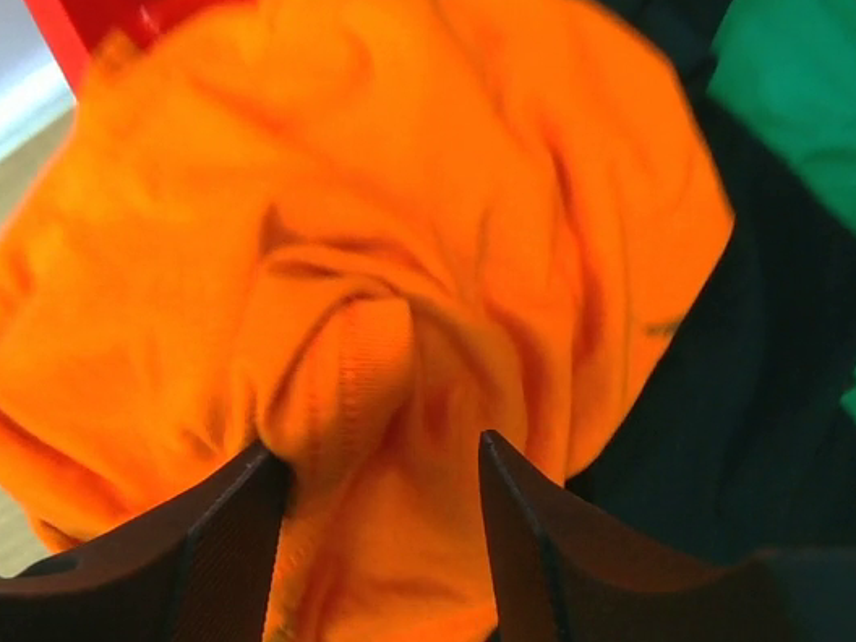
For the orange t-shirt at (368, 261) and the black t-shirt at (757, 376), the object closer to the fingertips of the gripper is the orange t-shirt.
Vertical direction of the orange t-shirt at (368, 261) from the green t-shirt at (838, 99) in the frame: down
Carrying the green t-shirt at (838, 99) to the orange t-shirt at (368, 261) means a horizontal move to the left in the frame.
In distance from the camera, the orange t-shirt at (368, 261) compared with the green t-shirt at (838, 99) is closer.
